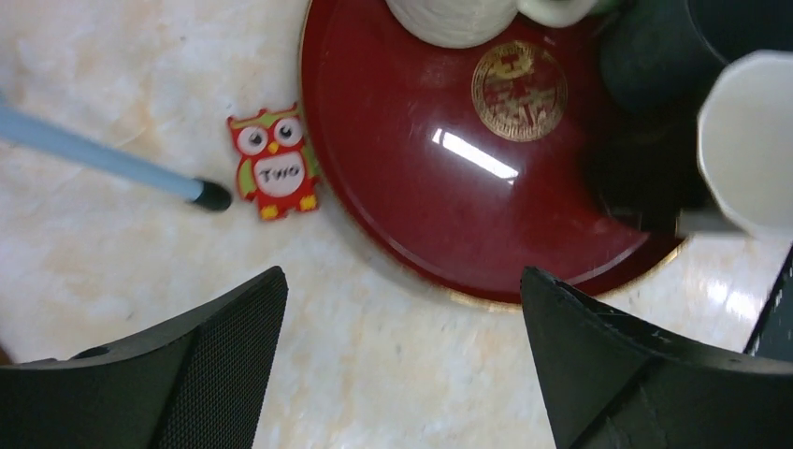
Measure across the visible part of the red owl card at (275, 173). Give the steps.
True size ≈ 6.7 cm
Edge pixels: (260, 111), (285, 215)
Size in the image = √((285 − 260)² + (215 − 111)²) = 107 px
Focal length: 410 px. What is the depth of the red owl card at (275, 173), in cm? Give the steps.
Depth = focal length × true size ÷ size in the image = 410 × 6.7 ÷ 107 = 25.7 cm
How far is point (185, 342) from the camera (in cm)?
8.0
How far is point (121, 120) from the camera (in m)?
0.264
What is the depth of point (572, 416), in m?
0.104
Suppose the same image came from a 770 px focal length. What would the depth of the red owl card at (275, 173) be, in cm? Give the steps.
Depth = focal length × true size ÷ size in the image = 770 × 6.7 ÷ 107 = 48.2 cm
